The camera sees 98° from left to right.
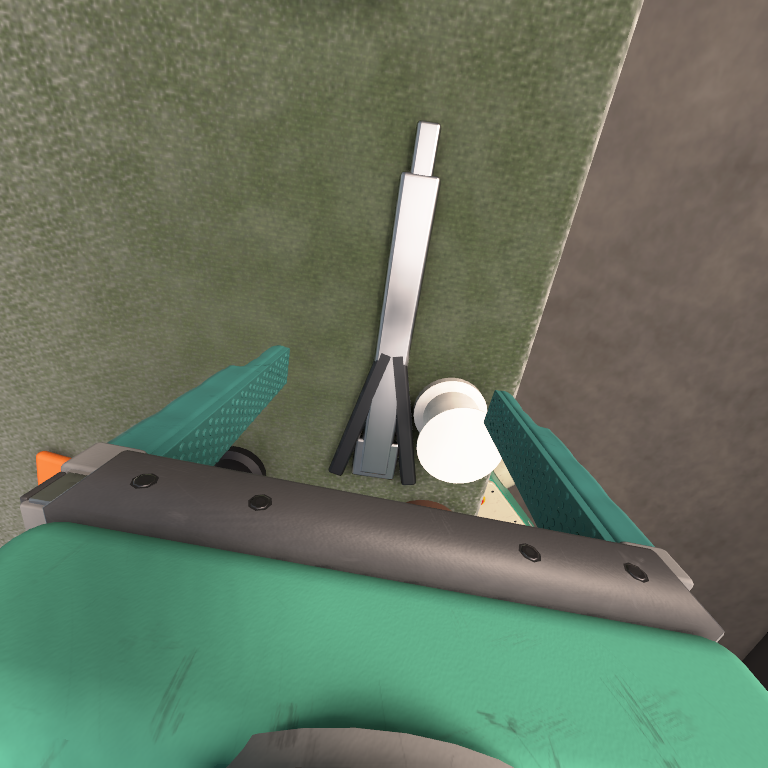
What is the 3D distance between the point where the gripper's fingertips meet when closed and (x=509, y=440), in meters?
0.077

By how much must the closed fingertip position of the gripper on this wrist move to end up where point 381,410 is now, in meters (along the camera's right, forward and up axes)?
(-0.006, 0.136, -0.026)

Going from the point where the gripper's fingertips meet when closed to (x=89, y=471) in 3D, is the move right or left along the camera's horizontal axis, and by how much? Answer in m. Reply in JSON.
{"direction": "left", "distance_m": 0.075}

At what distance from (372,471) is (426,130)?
1.056ft

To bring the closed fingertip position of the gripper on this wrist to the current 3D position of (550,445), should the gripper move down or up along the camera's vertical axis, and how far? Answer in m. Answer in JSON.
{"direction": "down", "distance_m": 0.026}

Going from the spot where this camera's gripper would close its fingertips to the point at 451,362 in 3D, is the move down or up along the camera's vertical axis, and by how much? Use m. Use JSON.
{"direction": "up", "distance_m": 0.023}

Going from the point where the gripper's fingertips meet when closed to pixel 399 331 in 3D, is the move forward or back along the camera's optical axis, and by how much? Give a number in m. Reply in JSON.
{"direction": "forward", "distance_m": 0.105}

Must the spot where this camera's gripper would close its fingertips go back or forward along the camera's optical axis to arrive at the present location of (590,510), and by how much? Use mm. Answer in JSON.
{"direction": "back", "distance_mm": 100}

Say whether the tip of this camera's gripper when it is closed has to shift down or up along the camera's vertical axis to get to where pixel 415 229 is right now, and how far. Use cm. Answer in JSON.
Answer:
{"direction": "up", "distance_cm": 13.3}

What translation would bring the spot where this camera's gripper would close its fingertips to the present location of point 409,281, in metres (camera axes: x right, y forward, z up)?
(0.019, 0.088, 0.094)

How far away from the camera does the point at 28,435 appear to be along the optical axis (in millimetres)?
387

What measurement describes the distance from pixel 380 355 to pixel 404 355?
23mm

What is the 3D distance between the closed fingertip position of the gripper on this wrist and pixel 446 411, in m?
0.084

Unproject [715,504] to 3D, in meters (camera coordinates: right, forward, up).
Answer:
(1.274, 1.264, -0.463)

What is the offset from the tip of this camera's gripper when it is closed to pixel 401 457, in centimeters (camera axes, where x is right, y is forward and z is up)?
(1.6, 15.6, -8.0)

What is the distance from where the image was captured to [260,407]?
168 mm

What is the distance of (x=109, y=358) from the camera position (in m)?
0.347

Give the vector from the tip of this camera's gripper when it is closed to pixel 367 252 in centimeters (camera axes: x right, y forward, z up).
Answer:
(-1.9, 9.0, 12.1)

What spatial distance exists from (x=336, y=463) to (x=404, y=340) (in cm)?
16.0

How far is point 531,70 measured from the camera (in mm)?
247
